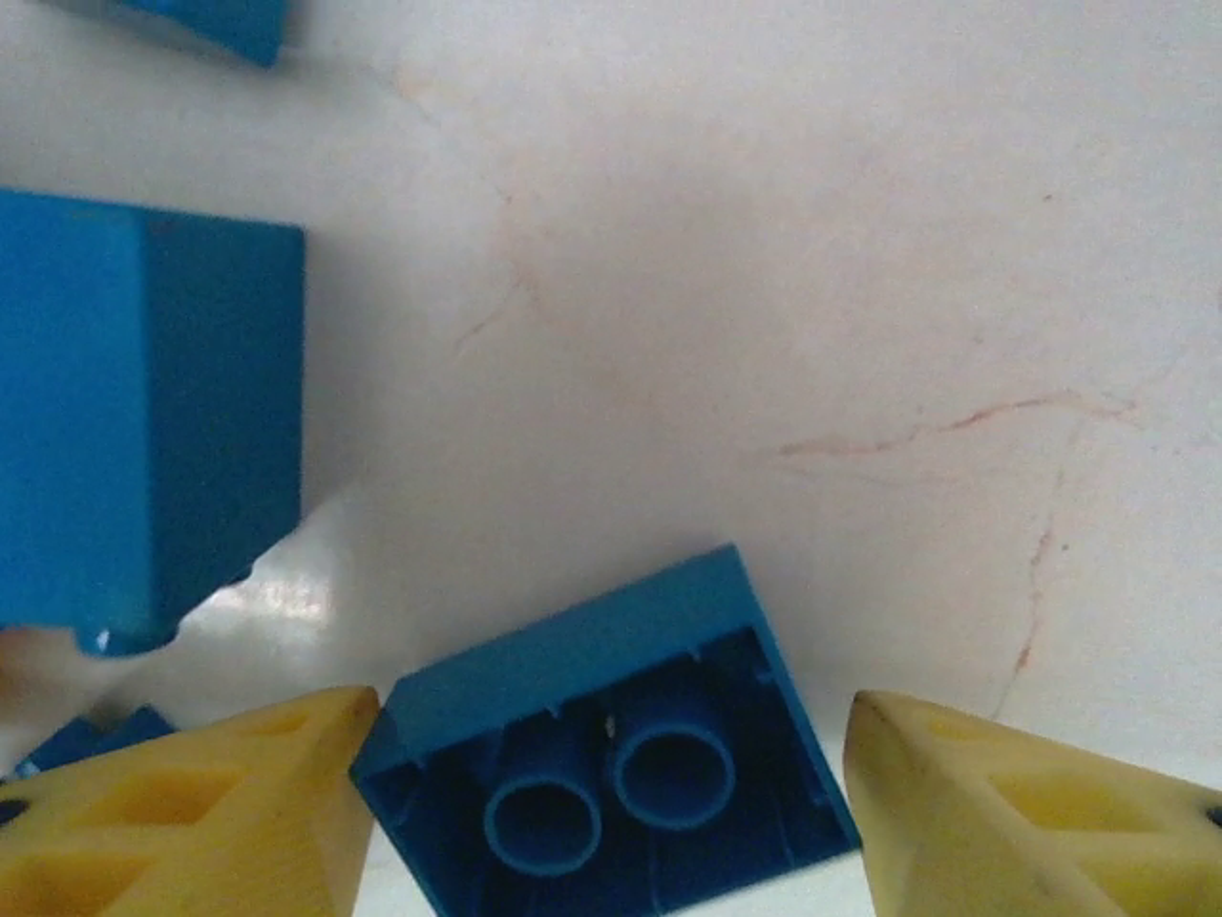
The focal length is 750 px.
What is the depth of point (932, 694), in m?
0.101
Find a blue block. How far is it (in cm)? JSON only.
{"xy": [613, 759], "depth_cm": 8.2}
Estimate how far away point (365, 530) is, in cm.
9.8
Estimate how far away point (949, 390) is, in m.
0.091
